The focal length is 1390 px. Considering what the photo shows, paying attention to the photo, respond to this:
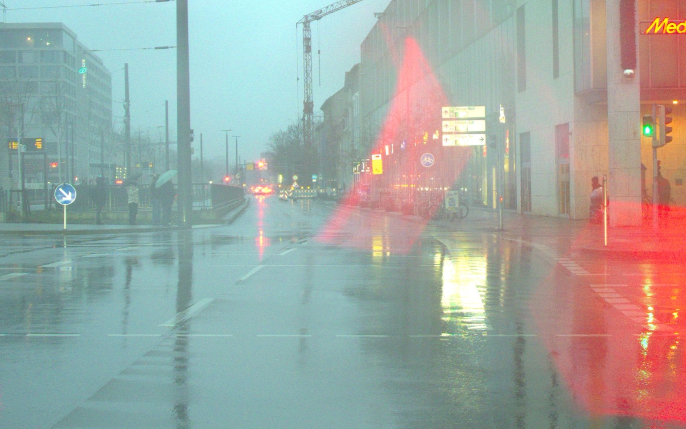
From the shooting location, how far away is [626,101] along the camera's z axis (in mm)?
45002

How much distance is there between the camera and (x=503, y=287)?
56.9 metres

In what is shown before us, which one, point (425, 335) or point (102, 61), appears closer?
point (102, 61)

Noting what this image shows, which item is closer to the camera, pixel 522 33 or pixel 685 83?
pixel 685 83

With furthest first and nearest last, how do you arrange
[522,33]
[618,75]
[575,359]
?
[522,33]
[575,359]
[618,75]

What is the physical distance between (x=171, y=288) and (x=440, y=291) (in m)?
19.3

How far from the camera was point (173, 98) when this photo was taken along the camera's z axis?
130 feet

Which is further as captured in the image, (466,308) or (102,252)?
(466,308)

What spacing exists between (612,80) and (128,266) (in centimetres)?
1872

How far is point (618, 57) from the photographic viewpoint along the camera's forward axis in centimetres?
4566

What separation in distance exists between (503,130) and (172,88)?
20298mm

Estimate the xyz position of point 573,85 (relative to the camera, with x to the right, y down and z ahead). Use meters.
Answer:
(8.75, -4.85, 52.62)

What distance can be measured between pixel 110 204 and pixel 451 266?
620 inches

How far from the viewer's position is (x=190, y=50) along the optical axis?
4563 cm

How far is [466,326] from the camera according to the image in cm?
5688

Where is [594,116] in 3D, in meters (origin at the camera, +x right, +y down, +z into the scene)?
(9.18, -3.56, 50.80)

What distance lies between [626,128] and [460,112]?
497 inches

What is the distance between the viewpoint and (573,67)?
5278 centimetres

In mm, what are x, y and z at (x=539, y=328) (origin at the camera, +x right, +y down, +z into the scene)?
(7964, 4580, 56353)

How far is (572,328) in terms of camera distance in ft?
184

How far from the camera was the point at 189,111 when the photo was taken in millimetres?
45570

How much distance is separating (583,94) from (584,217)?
451cm

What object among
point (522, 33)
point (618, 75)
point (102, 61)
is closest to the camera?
point (102, 61)
